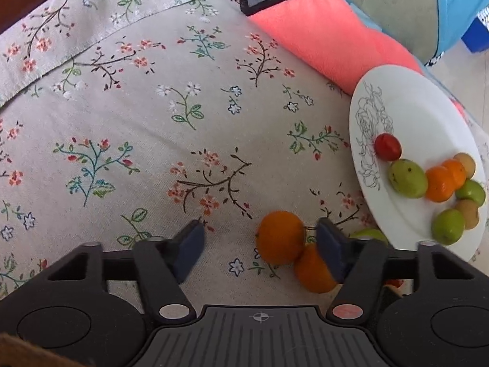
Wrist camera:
In reality, the orange at (x=280, y=237) is 2.9 centimetres wide.
Between the orange at (x=280, y=237) and the small red tomato at (x=388, y=149), the one lying at greater depth is the small red tomato.
A string stretched from the coral fleece towel at (x=308, y=18) to the orange at (x=280, y=237) would measure 18.9 centimetres.
